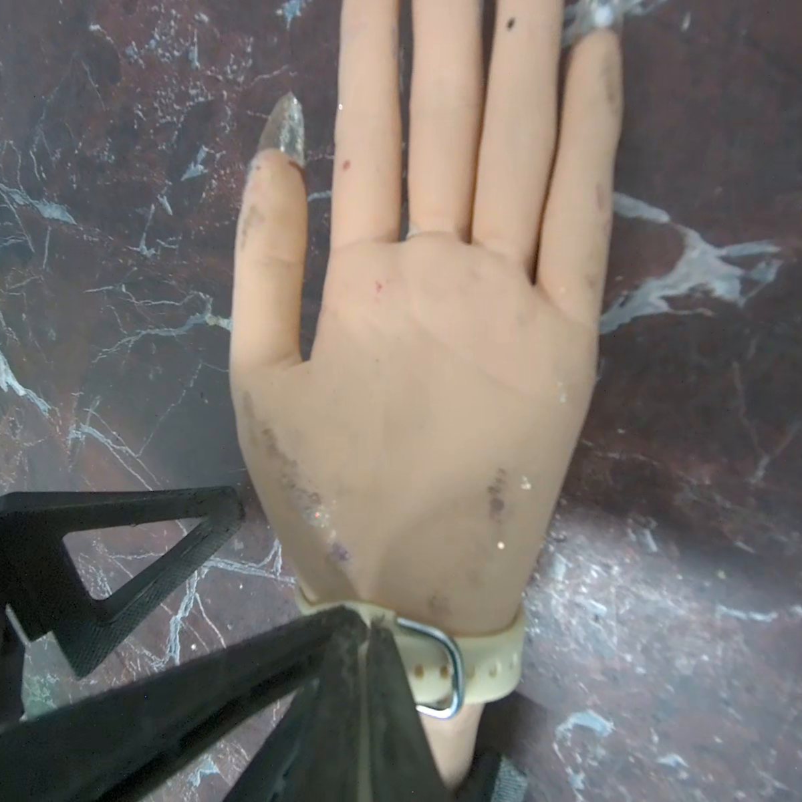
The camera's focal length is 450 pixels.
Q: Figure out the distance from the fingertips to the metal buckle. (Unit: mm)
A: 16
